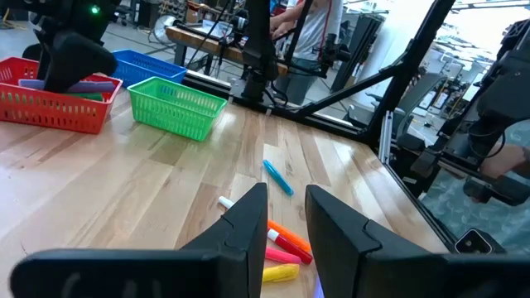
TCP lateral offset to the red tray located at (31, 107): left by 32.0 centimeters
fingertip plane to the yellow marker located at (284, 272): 12.1 centimeters
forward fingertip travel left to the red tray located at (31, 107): 25.1 centimeters
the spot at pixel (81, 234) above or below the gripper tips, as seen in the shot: below
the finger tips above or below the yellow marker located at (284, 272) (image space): above
